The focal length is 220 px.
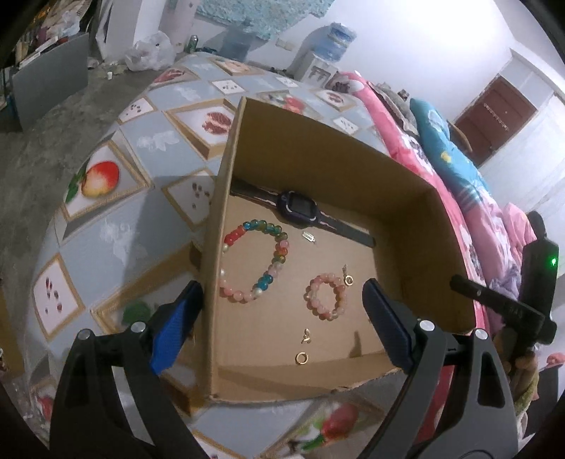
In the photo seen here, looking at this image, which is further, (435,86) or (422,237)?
(435,86)

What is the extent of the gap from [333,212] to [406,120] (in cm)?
64.2

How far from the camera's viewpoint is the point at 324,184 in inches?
10.94

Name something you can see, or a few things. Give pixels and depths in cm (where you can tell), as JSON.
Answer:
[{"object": "pink bead bracelet", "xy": [313, 298]}, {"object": "dark watch", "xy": [297, 207], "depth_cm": 26.9}, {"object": "gold ring", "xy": [301, 358]}, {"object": "multicolour bead bracelet", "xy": [261, 226]}, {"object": "fruit-patterned tablecloth", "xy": [106, 230], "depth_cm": 16.5}, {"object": "open cardboard box", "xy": [318, 159], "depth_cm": 24.7}]

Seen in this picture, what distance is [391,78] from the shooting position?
5.472ft

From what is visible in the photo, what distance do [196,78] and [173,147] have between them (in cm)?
22.5

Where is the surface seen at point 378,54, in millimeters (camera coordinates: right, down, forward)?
(898, -1633, 1447)

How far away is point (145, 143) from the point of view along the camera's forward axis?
229 millimetres

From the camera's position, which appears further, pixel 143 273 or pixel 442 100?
pixel 442 100

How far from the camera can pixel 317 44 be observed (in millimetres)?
1437

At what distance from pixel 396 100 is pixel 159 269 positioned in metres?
0.951

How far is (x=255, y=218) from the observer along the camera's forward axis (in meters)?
0.249

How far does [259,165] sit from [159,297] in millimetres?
183

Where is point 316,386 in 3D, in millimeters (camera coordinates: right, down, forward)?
(24, 120, 127)

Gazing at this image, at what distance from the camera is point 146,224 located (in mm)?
190

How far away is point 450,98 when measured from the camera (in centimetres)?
172.4

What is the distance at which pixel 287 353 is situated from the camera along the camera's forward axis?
187mm

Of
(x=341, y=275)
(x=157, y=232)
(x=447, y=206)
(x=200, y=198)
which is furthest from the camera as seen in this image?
(x=447, y=206)
